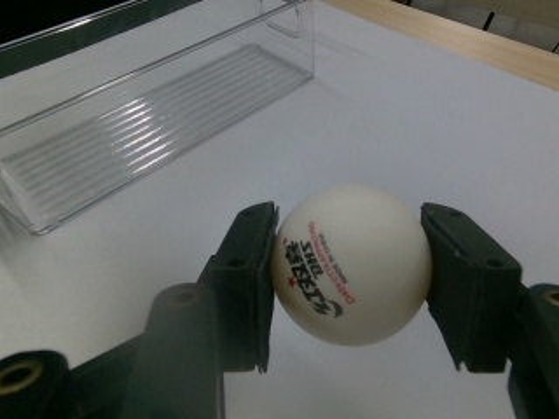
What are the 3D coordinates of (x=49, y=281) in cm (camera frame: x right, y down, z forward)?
(-13.2, 4.2, 23.2)

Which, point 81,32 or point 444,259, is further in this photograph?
point 81,32

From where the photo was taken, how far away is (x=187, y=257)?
0.232 m

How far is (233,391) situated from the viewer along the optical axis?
0.179 meters

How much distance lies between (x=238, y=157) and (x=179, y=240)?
0.078 m

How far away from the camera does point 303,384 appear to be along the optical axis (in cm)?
17.6

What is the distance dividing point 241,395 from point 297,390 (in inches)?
1.02

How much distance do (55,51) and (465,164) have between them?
304mm

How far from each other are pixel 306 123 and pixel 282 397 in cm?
20.1

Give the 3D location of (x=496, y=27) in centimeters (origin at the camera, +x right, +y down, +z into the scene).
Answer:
(104.3, -87.7, 172.2)

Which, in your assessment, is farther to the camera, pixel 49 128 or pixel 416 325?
pixel 49 128

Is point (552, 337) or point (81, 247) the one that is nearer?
point (552, 337)

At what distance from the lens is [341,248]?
80 millimetres

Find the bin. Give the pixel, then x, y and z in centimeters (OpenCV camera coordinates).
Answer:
(121, 114), at (-13.2, -8.0, 33.2)

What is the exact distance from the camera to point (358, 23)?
0.401m

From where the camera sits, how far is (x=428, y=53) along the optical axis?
34.8cm

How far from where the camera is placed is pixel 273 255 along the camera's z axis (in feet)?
0.292

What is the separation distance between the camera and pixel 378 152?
27.0 cm
